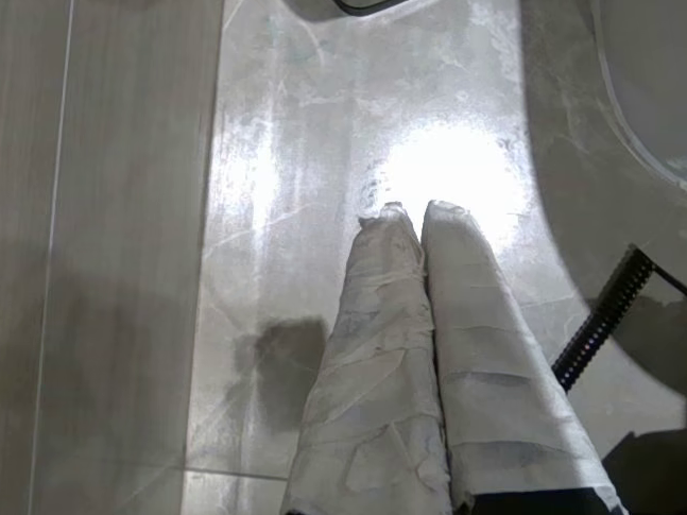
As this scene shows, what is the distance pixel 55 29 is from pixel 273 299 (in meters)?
0.326

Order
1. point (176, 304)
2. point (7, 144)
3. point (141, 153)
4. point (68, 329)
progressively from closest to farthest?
point (7, 144)
point (68, 329)
point (141, 153)
point (176, 304)

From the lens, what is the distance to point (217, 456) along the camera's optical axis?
624 mm

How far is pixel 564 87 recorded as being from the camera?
617 millimetres

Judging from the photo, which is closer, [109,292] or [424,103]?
[109,292]

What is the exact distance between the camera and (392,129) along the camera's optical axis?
0.624 metres

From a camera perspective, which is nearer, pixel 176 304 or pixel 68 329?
pixel 68 329

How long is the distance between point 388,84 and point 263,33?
4.83 inches

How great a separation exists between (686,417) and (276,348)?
37.0 centimetres

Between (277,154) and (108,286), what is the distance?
0.786ft

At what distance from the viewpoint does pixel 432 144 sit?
62.2cm

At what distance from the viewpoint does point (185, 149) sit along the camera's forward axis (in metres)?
0.560

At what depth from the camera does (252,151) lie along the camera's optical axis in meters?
0.628

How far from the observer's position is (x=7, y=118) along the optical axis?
1.029 feet

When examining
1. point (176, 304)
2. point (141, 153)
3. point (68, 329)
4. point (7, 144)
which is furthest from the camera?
point (176, 304)

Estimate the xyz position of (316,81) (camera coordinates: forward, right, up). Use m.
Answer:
(0.629, -0.024, 0.160)

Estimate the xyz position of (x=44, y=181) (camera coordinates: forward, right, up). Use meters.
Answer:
(0.349, -0.151, 0.039)

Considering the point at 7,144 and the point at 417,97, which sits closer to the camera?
the point at 7,144

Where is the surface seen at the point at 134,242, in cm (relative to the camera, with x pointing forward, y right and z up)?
(46.9, -14.2, 1.0)

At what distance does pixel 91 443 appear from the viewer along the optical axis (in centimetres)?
43.1

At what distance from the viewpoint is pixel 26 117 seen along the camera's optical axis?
1.072ft

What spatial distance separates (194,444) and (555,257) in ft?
1.199

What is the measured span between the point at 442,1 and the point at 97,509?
1.633 ft
